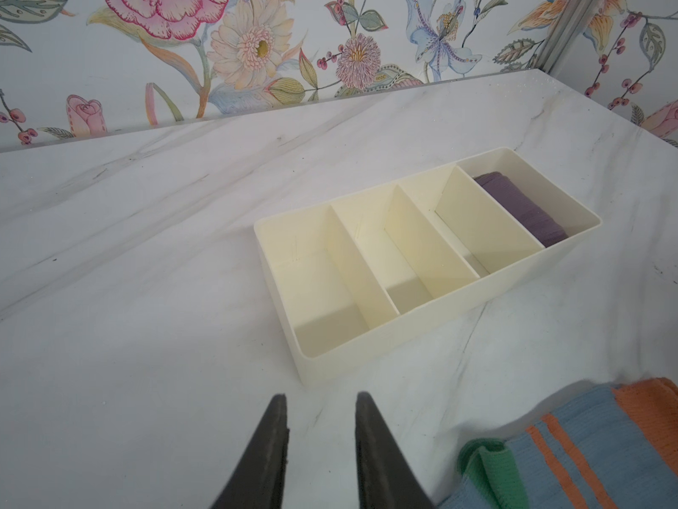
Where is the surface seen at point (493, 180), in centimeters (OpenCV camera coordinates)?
(16.0, -7.2, 30.5)

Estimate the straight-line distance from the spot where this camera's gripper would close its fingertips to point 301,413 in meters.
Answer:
0.142

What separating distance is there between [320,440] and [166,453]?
10.9 centimetres

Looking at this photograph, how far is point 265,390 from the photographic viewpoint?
22.5 cm

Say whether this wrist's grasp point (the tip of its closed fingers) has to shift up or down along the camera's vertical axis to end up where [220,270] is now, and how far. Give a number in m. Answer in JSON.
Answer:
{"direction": "up", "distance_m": 0.034}

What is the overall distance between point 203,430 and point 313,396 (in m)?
0.083

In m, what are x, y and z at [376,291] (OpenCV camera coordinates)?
(0.028, 0.026, 0.220)

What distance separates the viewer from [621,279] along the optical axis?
32.4 centimetres

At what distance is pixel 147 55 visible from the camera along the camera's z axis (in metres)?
0.385

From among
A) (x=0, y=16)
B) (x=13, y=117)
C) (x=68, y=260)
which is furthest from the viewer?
(x=13, y=117)

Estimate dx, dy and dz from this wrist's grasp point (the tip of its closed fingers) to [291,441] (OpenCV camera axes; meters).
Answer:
(-0.028, 0.078, 0.113)

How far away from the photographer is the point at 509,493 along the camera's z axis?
18.7 cm

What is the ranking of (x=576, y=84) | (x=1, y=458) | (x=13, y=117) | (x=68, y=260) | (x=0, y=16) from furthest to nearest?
1. (x=576, y=84)
2. (x=13, y=117)
3. (x=0, y=16)
4. (x=68, y=260)
5. (x=1, y=458)

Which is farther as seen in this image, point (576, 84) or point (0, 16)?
point (576, 84)

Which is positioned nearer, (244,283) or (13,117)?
(244,283)

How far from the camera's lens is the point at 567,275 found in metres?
0.320

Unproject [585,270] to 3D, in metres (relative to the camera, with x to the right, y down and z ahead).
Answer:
(0.266, 0.016, 0.326)

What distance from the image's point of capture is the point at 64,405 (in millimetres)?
205

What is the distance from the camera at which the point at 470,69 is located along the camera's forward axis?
638 mm

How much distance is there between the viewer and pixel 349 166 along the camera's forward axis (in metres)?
0.395

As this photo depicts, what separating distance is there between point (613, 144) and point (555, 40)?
31.8 centimetres

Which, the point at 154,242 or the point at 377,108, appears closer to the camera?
the point at 154,242

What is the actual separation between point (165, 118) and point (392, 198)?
1.329 feet

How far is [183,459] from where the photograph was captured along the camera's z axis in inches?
7.70

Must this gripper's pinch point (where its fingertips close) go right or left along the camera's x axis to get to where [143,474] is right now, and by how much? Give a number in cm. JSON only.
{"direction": "left", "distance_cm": 12.6}

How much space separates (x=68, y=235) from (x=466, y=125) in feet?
1.862

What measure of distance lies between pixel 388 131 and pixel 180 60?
0.331 m
